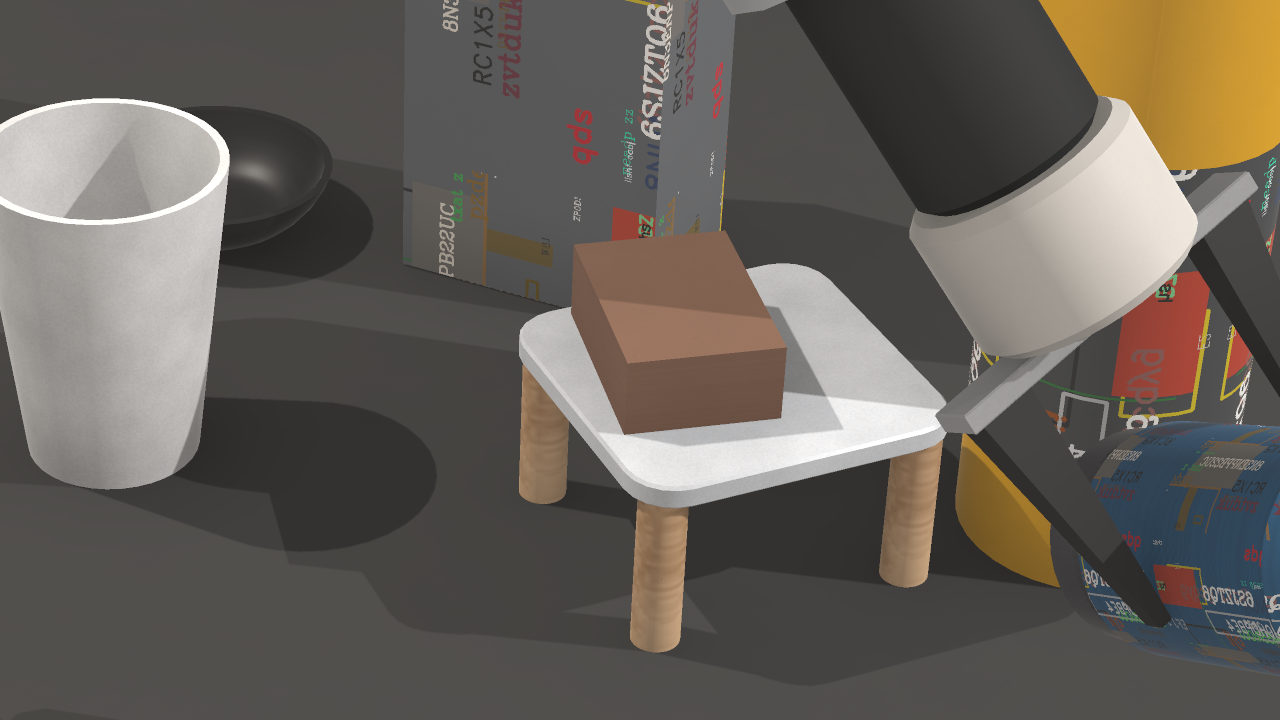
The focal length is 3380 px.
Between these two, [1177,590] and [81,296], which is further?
[81,296]

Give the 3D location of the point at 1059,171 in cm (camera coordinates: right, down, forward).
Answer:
(10.1, -4.6, 81.8)

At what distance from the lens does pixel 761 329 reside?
3.388 feet

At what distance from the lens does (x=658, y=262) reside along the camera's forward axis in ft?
3.488

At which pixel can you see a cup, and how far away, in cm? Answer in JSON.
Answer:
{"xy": [110, 283], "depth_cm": 104.6}

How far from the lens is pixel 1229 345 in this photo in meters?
1.038

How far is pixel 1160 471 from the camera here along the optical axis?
2.865 ft

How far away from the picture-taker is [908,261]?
1.242 meters

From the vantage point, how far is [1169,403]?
40.88 inches

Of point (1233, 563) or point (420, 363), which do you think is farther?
point (420, 363)

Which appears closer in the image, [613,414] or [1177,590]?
[1177,590]

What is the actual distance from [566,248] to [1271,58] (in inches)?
11.77

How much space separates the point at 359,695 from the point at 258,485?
0.114 meters

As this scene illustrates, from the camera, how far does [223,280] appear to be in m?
1.210

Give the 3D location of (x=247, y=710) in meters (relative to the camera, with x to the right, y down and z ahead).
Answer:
(-0.117, 0.104, 1.007)

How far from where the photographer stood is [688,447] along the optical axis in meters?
1.023

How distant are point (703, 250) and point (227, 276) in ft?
0.721

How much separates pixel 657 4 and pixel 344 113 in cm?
22.8
